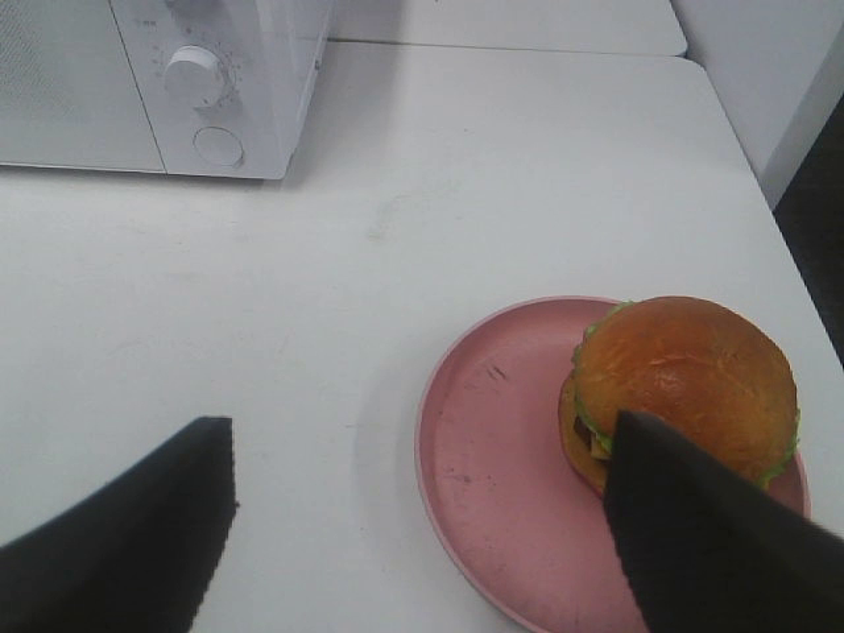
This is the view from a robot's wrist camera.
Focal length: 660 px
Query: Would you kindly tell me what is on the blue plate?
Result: The plate is actually pink rather than blue, and there is a burger on it.
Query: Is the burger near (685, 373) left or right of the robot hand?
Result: right
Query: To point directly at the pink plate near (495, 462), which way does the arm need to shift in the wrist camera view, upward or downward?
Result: down
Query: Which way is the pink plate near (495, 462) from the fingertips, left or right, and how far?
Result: right 1.8 in
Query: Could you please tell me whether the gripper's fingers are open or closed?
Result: The gripper's fingers are open, with a wide gap between them.
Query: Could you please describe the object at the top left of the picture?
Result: It is a grey, box-like item that looks like an appliance, with a round knob and a round button on its front.
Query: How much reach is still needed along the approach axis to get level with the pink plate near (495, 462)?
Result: 8.2 in
